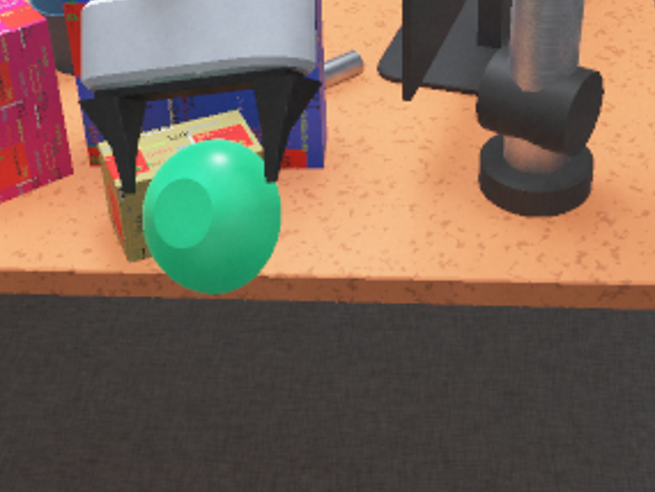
At what distance from the camera does the bowl @ (212, 217) appear? In centimeters, please.
=> 73.6
Checking: how far is point (95, 152) from my camera right now? In centimeters, please.
=> 124.5
How much distance separates the camera from point (304, 164)? In centimeters, please.
=> 123.7
how far between the bowl @ (212, 217) and point (504, 125)
In centimeters, please.
=> 46.5
